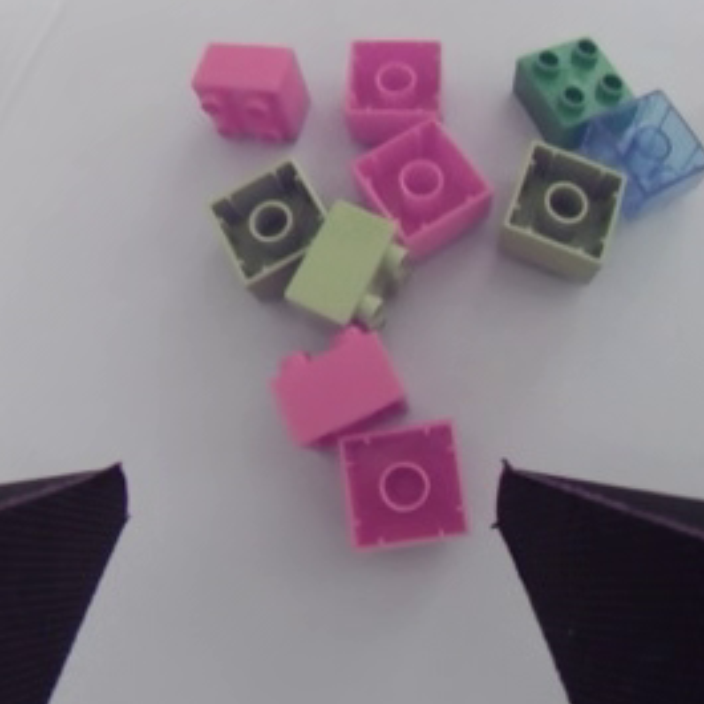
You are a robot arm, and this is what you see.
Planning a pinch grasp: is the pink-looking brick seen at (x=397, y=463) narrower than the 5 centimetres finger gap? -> yes
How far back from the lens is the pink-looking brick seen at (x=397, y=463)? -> about 15.9 centimetres
